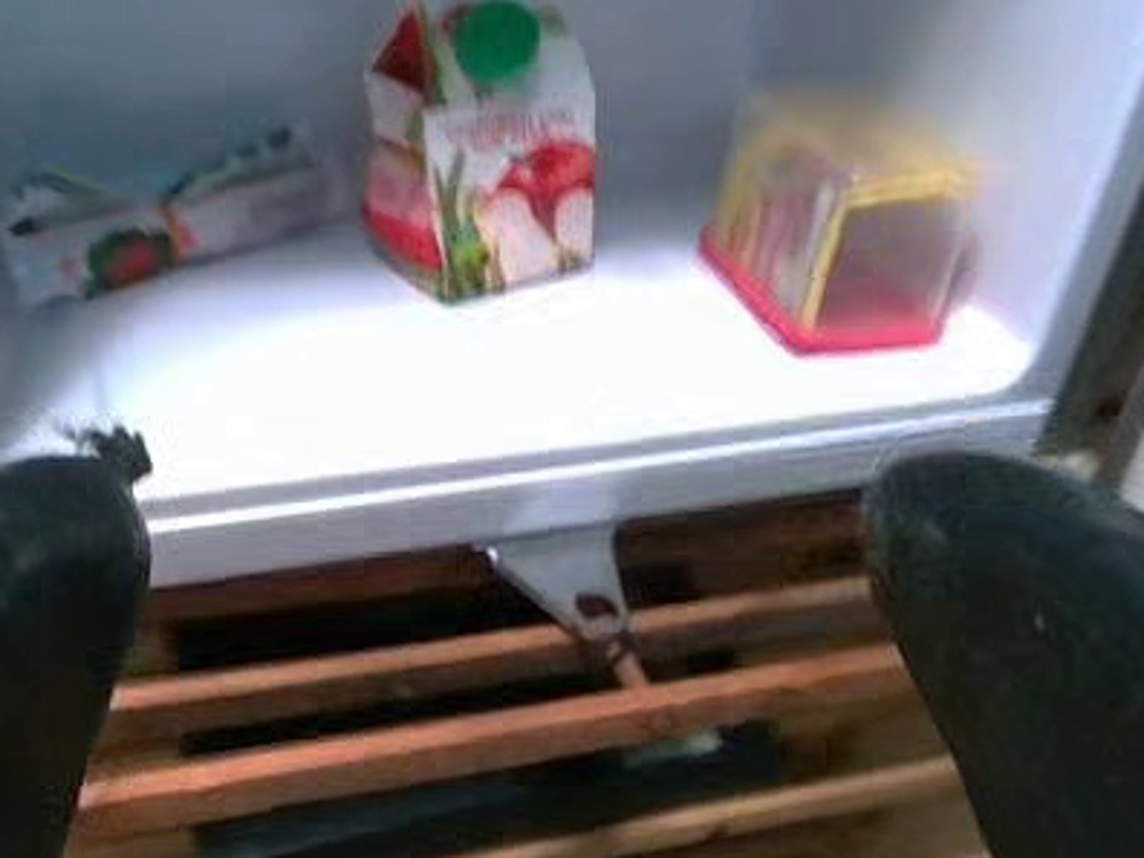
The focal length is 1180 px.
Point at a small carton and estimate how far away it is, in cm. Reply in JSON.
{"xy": [481, 128], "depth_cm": 41.2}
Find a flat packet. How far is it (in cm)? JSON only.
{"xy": [166, 212], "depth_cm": 42.8}
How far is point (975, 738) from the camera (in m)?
0.088
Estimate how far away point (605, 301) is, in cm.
44.0
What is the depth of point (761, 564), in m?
0.399
